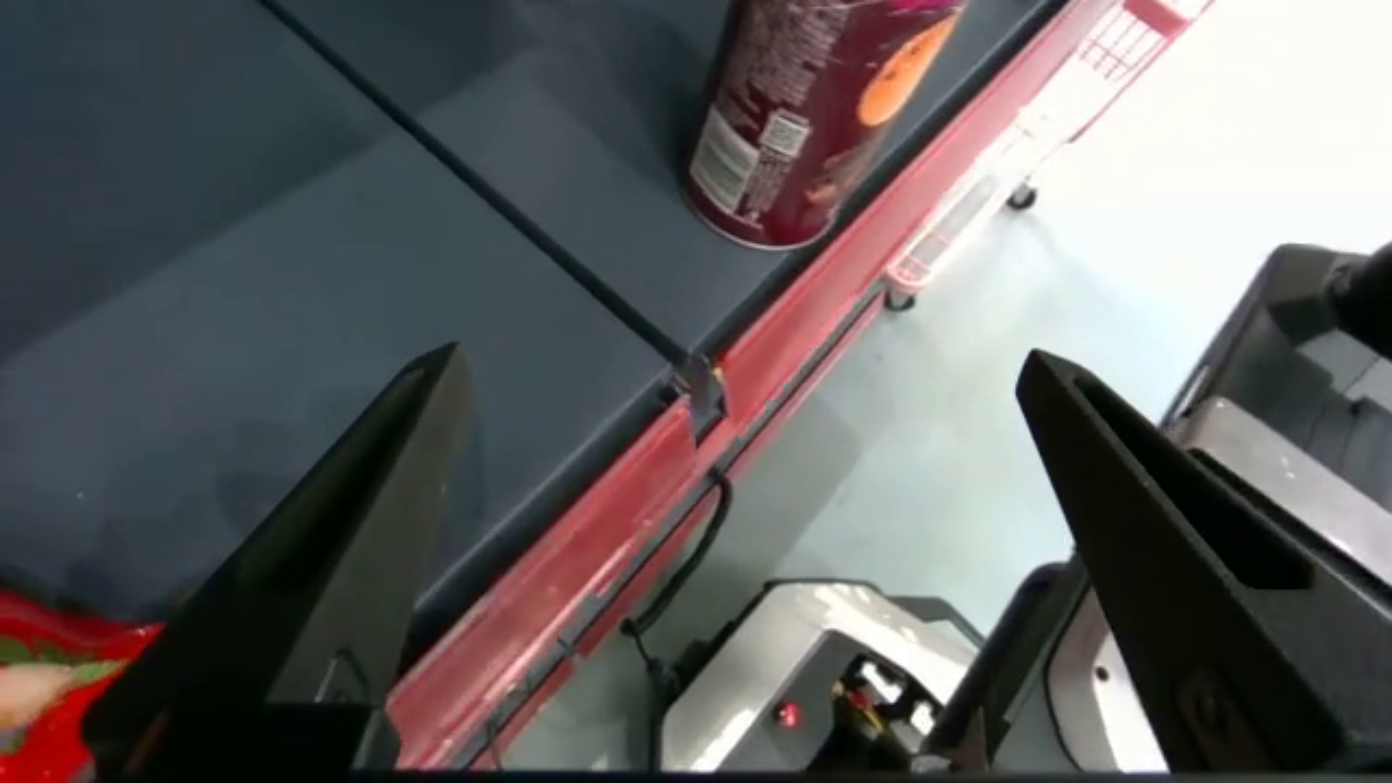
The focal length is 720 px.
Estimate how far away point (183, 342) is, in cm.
21.4
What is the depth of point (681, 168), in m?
0.285
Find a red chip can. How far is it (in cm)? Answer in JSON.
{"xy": [829, 57], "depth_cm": 20.2}
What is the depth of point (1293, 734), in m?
0.071
